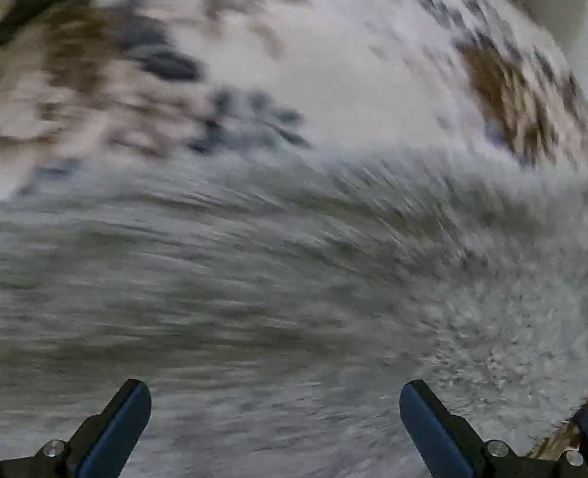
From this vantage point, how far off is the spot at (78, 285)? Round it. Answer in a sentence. The spot at (78, 285) is at a depth of 0.13 metres.
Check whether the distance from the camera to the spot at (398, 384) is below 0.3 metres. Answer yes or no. Yes.
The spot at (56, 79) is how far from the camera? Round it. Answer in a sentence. The depth at the spot at (56, 79) is 0.15 metres.
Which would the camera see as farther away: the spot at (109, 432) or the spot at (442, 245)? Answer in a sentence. Looking at the spot at (109, 432) and the spot at (442, 245), the one further back is the spot at (442, 245).
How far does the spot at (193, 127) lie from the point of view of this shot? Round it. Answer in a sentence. The spot at (193, 127) has a depth from the camera of 0.16 metres.
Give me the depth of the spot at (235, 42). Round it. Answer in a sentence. The picture puts the spot at (235, 42) at a depth of 0.18 metres.
